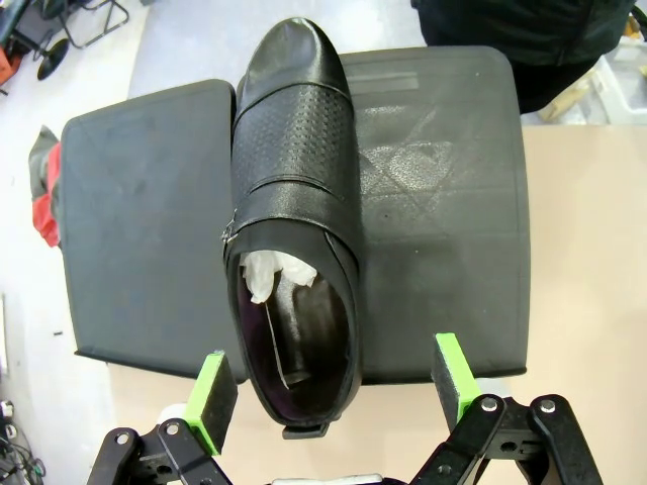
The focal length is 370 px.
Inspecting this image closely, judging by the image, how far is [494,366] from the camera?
252 millimetres

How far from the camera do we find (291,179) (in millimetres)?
188

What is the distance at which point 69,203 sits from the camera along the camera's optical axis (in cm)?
31.0

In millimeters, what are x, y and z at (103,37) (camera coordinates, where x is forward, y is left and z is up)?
(1785, 1435, 1366)

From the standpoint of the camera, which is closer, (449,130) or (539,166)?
(449,130)

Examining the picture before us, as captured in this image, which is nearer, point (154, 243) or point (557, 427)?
point (557, 427)

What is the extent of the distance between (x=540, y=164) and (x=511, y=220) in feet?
0.446

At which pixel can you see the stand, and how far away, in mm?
(445, 203), 250 mm

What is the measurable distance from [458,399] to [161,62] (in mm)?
2040

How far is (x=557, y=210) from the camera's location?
1.032ft

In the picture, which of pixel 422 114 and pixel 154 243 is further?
pixel 154 243

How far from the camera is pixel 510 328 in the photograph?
0.249 m

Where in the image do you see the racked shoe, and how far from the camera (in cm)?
(293, 183), 18.6 cm

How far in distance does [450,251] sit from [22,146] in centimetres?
277.2

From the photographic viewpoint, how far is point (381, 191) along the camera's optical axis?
25.9 centimetres

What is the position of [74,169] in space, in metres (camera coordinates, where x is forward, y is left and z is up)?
(0.304, 0.253, 0.080)

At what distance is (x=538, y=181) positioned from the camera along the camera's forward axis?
0.322 m

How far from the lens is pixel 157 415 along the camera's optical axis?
1.199ft

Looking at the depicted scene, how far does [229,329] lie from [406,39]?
146.4 centimetres
